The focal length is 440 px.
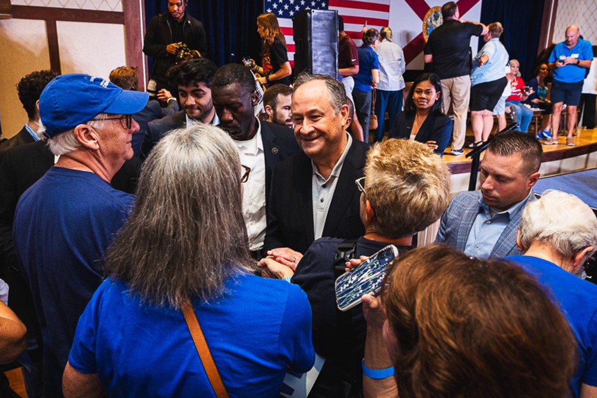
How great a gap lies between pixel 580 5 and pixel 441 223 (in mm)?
11072

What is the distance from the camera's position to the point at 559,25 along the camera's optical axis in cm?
1026

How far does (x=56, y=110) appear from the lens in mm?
1311

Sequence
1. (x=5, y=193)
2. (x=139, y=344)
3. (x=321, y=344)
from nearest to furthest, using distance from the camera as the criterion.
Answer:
(x=139, y=344) < (x=321, y=344) < (x=5, y=193)

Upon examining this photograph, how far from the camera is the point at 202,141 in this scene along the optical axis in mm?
958

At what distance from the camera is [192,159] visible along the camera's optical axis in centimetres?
92

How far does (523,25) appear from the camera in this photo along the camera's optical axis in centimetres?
995

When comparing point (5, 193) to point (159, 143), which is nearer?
point (159, 143)

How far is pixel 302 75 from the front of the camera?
2.19 meters

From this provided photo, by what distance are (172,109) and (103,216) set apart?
2.65 meters

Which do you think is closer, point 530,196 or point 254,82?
point 530,196

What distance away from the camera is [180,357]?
886 mm

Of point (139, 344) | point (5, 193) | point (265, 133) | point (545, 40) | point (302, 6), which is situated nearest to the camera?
point (139, 344)

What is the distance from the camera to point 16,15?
14.4 ft

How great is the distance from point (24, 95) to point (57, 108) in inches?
60.6

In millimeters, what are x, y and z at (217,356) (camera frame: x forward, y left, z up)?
(889, 166, -319)

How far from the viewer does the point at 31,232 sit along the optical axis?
4.13 feet

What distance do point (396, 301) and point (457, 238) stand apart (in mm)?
1459

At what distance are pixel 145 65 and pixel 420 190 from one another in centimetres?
509

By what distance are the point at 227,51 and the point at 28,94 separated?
13.8 ft

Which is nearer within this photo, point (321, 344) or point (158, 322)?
point (158, 322)

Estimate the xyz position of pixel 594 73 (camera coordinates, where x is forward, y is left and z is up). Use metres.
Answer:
(9.72, -6.33, 2.71)

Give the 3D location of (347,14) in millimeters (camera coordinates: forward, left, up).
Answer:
(7293, -805, 3094)
